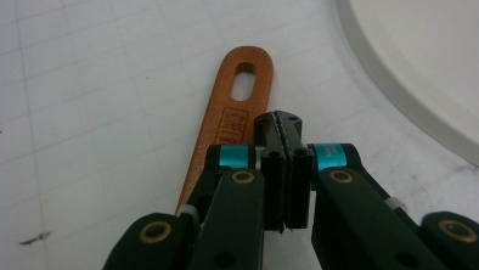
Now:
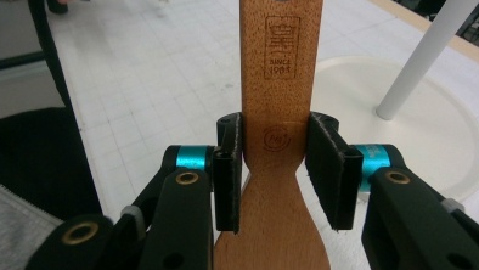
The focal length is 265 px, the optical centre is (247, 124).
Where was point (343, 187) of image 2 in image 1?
on the gripper
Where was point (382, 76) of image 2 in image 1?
out of view
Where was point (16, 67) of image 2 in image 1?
out of view
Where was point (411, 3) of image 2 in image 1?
out of view
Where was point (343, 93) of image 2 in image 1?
out of view
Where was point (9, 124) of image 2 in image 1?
out of view
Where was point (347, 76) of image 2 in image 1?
out of view
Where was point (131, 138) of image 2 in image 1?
[43, 4]
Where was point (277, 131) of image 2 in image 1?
moved
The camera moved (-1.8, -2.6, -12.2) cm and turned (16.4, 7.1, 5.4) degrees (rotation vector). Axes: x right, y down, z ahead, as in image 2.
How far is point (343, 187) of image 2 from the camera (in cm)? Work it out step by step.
In image 1: it moves with the camera, so can't triangulate
Estimated depth ≈ 7.2 cm
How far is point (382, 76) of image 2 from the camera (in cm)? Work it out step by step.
In image 1: out of view, so can't triangulate
Estimated depth ≈ 32.3 cm
